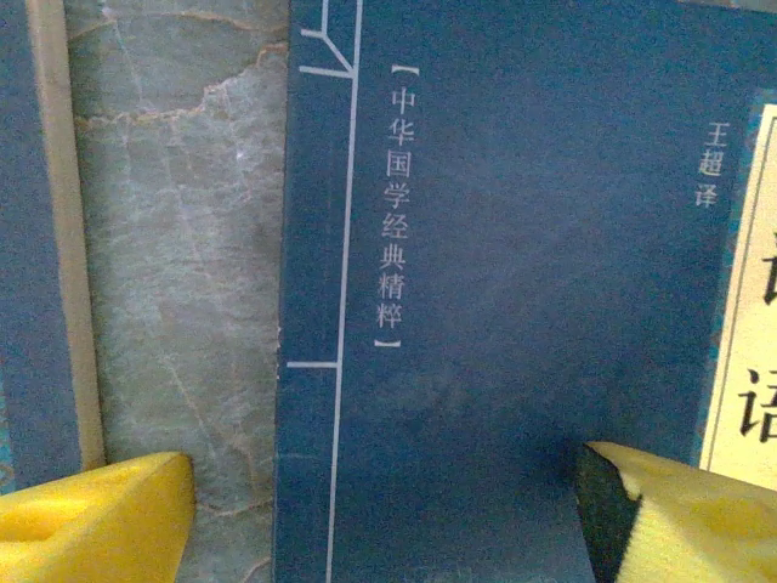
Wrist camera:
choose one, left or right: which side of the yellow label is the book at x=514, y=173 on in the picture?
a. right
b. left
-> b
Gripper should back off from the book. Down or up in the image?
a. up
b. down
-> b
